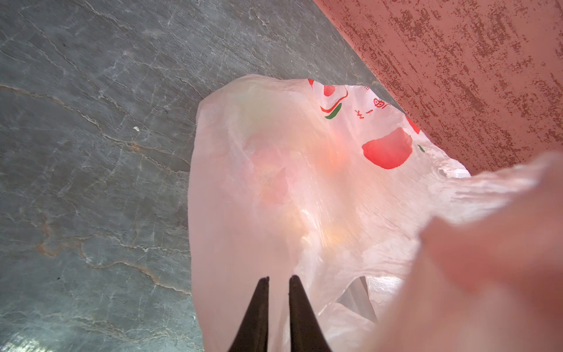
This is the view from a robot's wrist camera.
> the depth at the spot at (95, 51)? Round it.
around 21 cm
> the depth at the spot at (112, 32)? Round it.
around 23 cm
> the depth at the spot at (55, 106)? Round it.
around 18 cm
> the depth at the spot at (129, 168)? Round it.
around 20 cm
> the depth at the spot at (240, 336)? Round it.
around 6 cm
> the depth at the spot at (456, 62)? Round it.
around 46 cm
